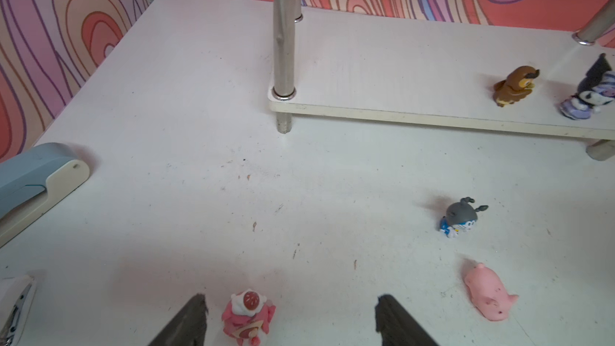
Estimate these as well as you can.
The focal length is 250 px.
- If the pink-and-white figurine @ (248, 314) were nudged slightly to the right from the camera's view, would the pink-and-white figurine @ (248, 314) and the brown figurine @ (513, 89) end up further apart or closer together?
= closer together
- Which direction should a lid resting on the pink-and-white figurine @ (248, 314) be shifted in the image to cover the brown figurine @ (513, 89) instead, left or right?
= right
- Suppose the image is mirrored top-to-bottom; is the pink pig @ (491, 298) then positioned lower in it than the grey figurine @ (459, 220)?
= no
- If pixels are streamed from the bottom row upward, does the pink-and-white figurine @ (248, 314) arrive before the grey figurine @ (459, 220)?
= yes
